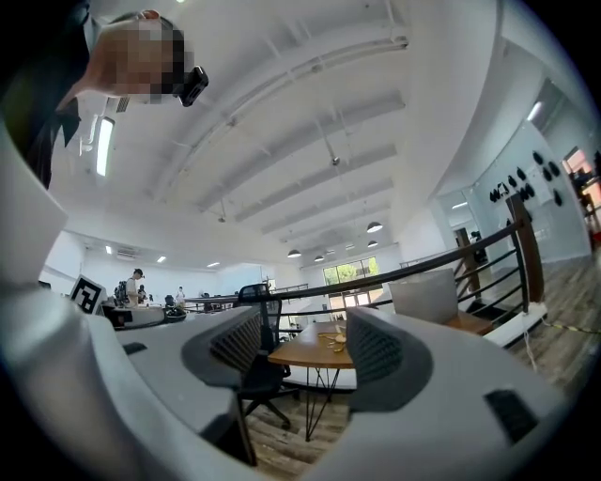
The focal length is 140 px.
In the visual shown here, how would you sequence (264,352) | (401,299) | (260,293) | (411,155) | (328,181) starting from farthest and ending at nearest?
(328,181)
(411,155)
(260,293)
(264,352)
(401,299)

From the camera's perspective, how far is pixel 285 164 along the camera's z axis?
10.550 feet

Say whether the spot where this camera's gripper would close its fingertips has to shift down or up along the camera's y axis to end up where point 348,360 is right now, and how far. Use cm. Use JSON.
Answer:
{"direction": "down", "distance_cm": 44.1}

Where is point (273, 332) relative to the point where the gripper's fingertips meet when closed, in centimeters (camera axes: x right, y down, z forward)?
(-23.4, 81.7, 104.4)

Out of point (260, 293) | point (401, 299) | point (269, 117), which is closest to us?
point (401, 299)

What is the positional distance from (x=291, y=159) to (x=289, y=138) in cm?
60.6

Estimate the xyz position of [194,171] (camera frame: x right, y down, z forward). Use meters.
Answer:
(-2.340, -1.475, 2.558)

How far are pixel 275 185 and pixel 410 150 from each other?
3546 millimetres

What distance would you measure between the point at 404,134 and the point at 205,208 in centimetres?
550.0

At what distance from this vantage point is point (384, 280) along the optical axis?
105.5 cm

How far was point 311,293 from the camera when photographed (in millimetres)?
1309

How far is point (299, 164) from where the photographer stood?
3286 millimetres

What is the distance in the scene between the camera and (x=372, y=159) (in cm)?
322.1

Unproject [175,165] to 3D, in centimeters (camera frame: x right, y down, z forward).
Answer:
(-244.3, -140.8, 205.4)

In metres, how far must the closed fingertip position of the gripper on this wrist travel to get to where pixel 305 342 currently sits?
0.85

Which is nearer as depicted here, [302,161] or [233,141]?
[233,141]

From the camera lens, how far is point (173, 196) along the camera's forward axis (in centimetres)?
297.6

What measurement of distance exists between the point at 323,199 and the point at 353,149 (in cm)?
216.1

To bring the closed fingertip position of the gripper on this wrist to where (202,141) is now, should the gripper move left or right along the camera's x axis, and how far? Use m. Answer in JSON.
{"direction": "left", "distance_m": 1.588}

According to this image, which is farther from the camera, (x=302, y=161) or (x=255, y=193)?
(x=255, y=193)

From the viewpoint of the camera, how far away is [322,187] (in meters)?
4.25

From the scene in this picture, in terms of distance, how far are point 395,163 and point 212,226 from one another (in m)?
6.29

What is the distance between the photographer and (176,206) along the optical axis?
3203 mm

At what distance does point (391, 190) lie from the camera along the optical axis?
446.1cm

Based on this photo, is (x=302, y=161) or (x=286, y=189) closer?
(x=302, y=161)

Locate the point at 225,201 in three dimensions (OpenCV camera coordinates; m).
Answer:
(-2.318, -1.131, 4.065)

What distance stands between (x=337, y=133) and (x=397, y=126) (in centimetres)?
151.8
